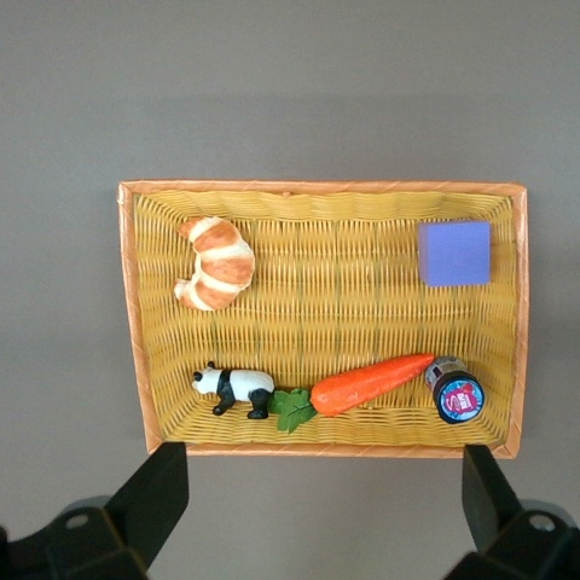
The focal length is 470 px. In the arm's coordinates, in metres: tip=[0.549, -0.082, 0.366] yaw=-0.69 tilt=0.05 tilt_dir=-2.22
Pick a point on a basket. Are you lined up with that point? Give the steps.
Basket: pixel (338, 301)
Spot straight below the gripper: (344, 306)
Gap right in the image ≈ -0.007 m
Gap up in the image ≈ 0.006 m
Image right, in the arm's axes = (cos(yaw), sin(yaw)) = (cos(-0.69), sin(-0.69)) = (0.771, -0.637)
Image up, in the arm's axes = (-sin(yaw), cos(yaw)) = (0.637, 0.771)
Move = gap right × image right + gap up × image up = -0.007 × (0.771, -0.637) + 0.006 × (0.637, 0.771) = (-0.002, 0.009) m
New position = tip + move = (0.549, -0.082) + (-0.002, 0.009) = (0.547, -0.073) m
Length of the move = √((-0.002)² + 0.009²) = 0.009 m
Lined up (within 0.02 m)? 0.009 < 0.02, so yes
